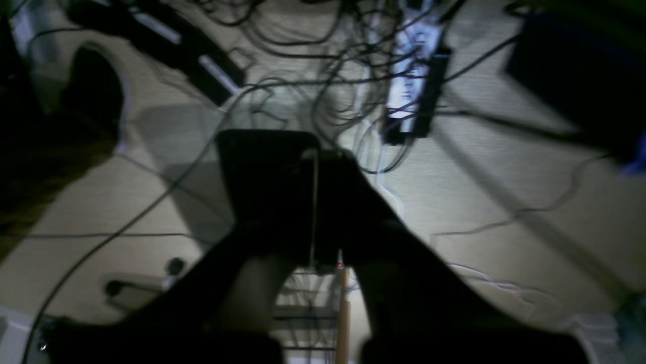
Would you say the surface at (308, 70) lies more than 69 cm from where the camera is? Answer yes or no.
no

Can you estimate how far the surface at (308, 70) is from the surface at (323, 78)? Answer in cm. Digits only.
1.9

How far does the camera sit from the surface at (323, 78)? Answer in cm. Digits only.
32.7

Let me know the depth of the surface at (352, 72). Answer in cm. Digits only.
32.1

